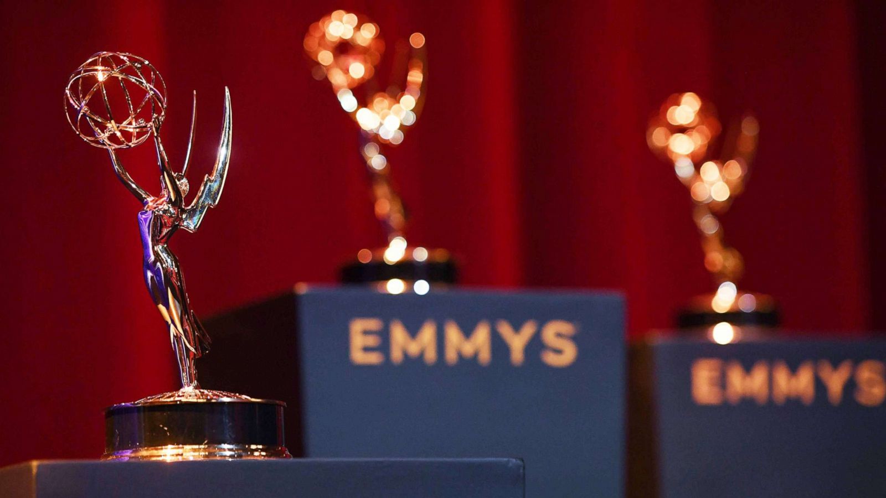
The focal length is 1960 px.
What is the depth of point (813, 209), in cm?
411.6
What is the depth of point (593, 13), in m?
3.854
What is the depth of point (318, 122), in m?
3.554
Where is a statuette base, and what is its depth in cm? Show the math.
Position in the image: (196, 428)
Endpoints: (106, 428), (283, 426)
Apparent size = √((283 - 106)² + (428 - 426)²) = 177 px
Actual size ≈ 16.4 cm
Depth = focal length · actual size / apparent size = 1960 · 16.4 / 177 = 181.6 cm
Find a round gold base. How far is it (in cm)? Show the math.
Position in the image: (201, 453)
Endpoints: (102, 456), (288, 451)
Apparent size = √((288 - 102)² + (456 - 451)²) = 186 px
Actual size ≈ 17.1 cm
Depth = focal length · actual size / apparent size = 1960 · 17.1 / 186 = 180.2 cm
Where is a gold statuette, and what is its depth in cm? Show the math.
Position in the image: (379, 130)
Endpoints: (354, 13), (410, 290)
Apparent size = √((410 - 354)² + (290 - 13)²) = 283 px
Actual size ≈ 45.3 cm
Depth = focal length · actual size / apparent size = 1960 · 45.3 / 283 = 313.7 cm
